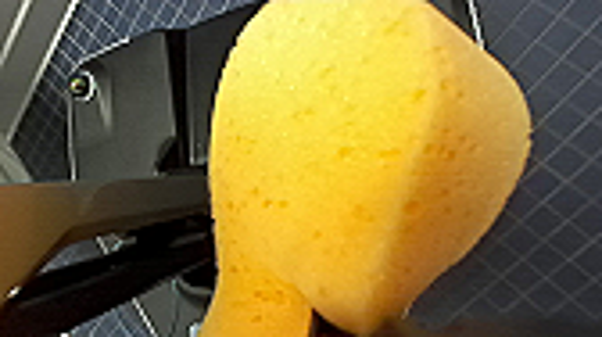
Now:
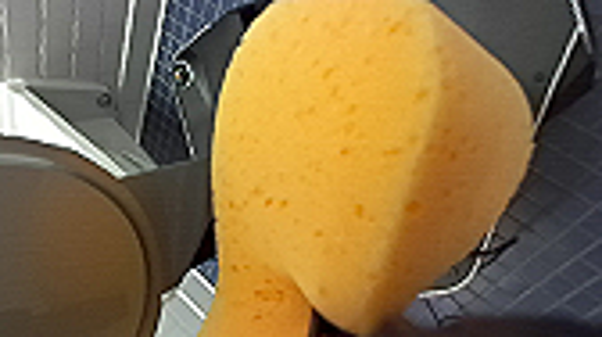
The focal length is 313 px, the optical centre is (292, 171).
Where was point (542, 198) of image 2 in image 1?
[444, 277]
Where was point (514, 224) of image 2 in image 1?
[418, 300]
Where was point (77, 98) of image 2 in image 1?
out of view
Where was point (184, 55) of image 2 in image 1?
[87, 65]
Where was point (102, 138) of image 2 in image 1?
out of view
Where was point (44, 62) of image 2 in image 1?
out of view
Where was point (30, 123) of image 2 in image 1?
out of view
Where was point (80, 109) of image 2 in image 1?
out of view
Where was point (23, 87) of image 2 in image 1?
out of view
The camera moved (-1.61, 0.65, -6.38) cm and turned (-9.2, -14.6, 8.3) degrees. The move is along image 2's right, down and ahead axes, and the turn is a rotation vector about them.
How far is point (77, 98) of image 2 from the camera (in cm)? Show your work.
Match in image 1: out of view, so can't triangulate
Depth: about 92.4 cm
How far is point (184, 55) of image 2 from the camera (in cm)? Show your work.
Match in image 1: (87, 65)
Lens distortion: small
With the camera's turn undone = (87, 65) rotated by (9.2, 14.6, -8.3) degrees = (163, 47)
Disparity in x = 163 - 184 = -21 px
Pixels from centre = 163 - 292 = -129 px
Depth = (focal length * move right - pixels from centre * move ahead) / disparity = (313 * (-1.61) - (-129) * (-6.38)) / (-21) = (-503.93 - 823.02) / (-21) = -1326.95 / (-21) = 63.2 cm
